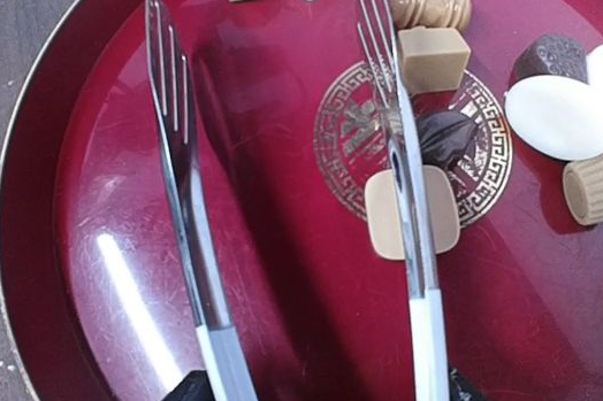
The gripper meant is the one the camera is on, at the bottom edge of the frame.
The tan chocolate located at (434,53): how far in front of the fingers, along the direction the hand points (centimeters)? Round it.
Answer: 6 cm ahead.
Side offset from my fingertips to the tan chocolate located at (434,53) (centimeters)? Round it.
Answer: Roughly 4 cm to the right for the tan chocolate located at (434,53).
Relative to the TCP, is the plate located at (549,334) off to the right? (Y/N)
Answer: Y
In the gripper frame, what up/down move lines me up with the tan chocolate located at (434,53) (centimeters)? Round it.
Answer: The up/down move of the end effector in its own frame that lines it up with the tan chocolate located at (434,53) is 8 cm up.
